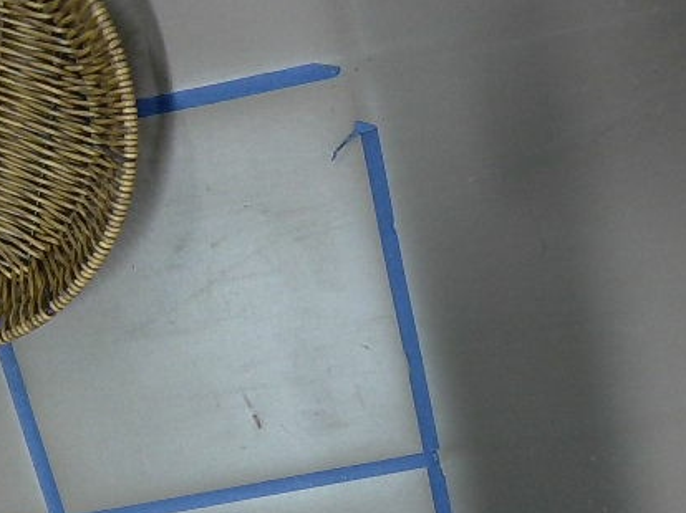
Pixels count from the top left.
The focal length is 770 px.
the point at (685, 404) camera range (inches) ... 17
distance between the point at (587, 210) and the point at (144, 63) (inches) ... 10
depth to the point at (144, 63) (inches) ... 17
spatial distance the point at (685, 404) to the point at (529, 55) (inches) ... 9
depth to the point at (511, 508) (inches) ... 18
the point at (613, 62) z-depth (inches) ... 16
